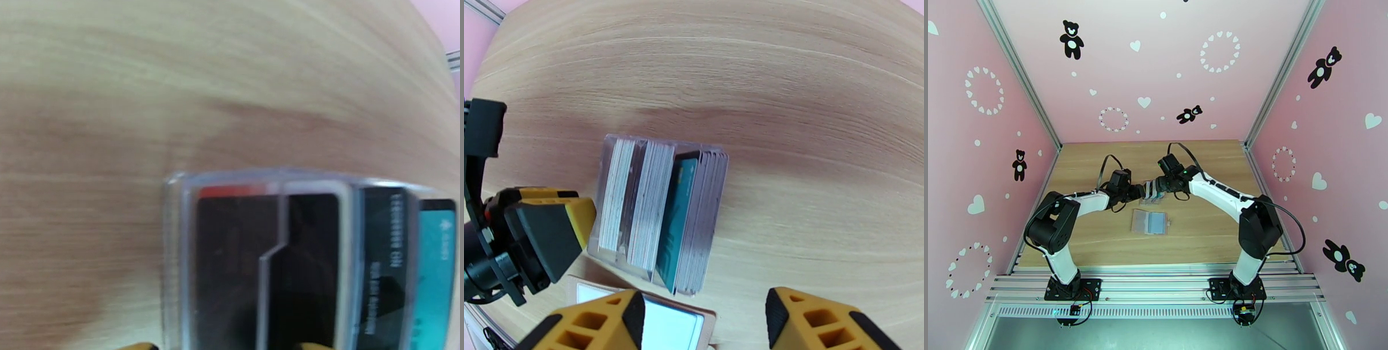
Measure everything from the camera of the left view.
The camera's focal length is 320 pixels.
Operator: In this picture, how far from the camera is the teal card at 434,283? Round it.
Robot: Somewhere near 12 cm.
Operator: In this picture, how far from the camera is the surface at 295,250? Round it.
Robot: Somewhere near 10 cm.
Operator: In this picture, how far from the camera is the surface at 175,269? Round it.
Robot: Somewhere near 12 cm.
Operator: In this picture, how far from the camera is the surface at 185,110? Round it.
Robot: Somewhere near 13 cm.
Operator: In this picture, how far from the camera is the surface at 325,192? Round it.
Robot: Somewhere near 10 cm.
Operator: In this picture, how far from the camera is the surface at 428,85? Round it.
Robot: Somewhere near 35 cm.
